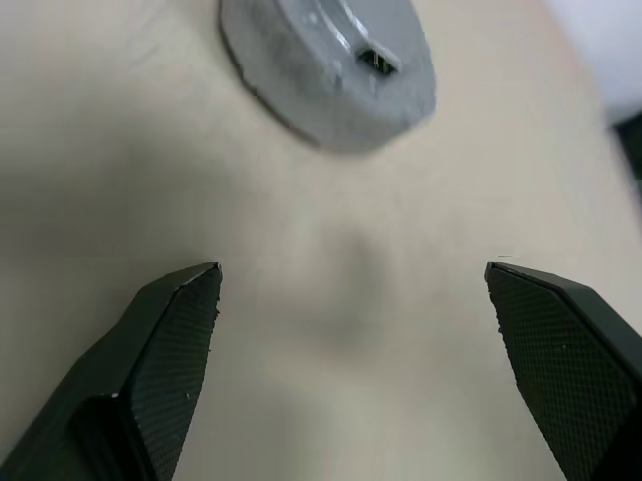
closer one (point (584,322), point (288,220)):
point (584,322)
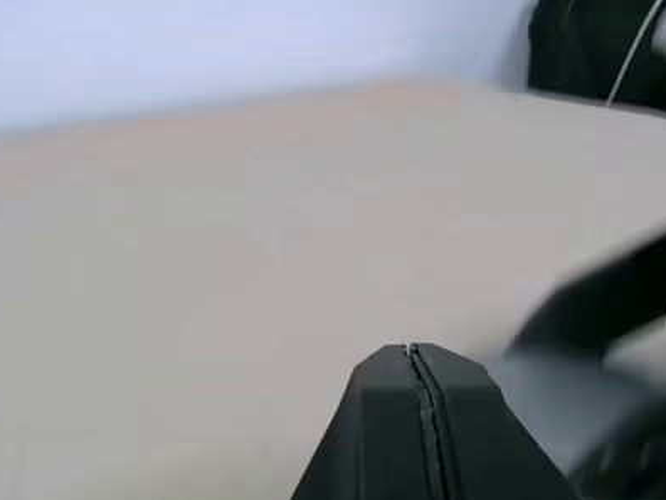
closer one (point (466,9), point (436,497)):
point (436,497)
